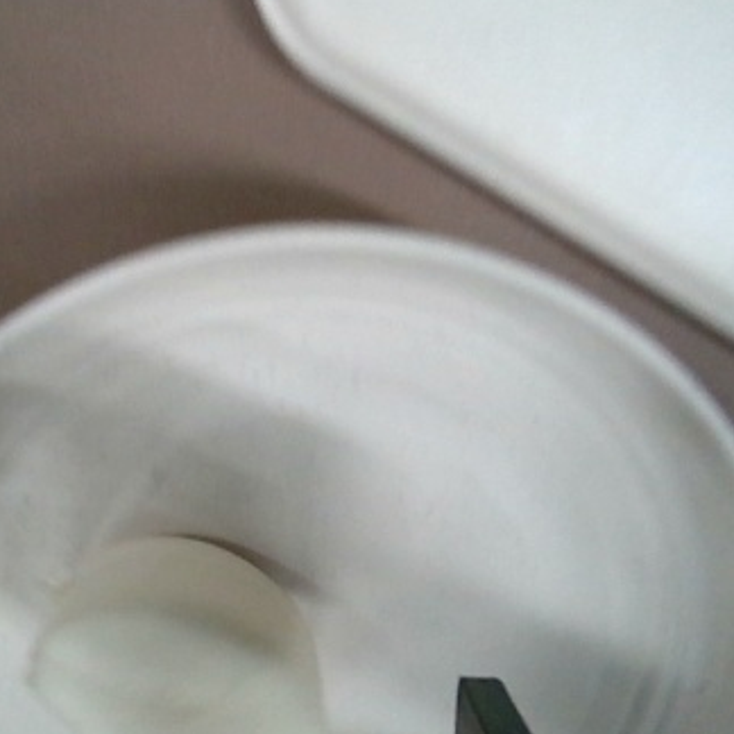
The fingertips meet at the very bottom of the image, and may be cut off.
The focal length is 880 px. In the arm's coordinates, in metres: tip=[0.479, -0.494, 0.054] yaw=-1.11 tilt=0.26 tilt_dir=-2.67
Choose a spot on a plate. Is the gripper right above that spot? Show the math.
Plate: pixel (479, 476)
Spot straight below the gripper: (205, 620)
Gap right in the picture ~ 0.063 m
Gap up in the picture ~ 0.028 m
Picture right, in the arm's axes = (cos(yaw), sin(yaw)) = (cos(-1.11), sin(-1.11)) = (0.445, -0.896)
Picture up, in the arm's axes = (-sin(yaw), cos(yaw)) = (0.896, 0.445)
Move = gap right * picture right + gap up * picture up = 0.063 * (0.445, -0.896) + 0.028 * (0.896, 0.445) = (0.053, -0.044) m
Goal = tip + move = (0.479, -0.494) + (0.053, -0.044) = (0.532, -0.538) m
Length of the move = sqrt(0.053**2 + (-0.044)**2) = 0.069 m
Lined up (within 0.02 m)? 0.069 >= 0.02, so no
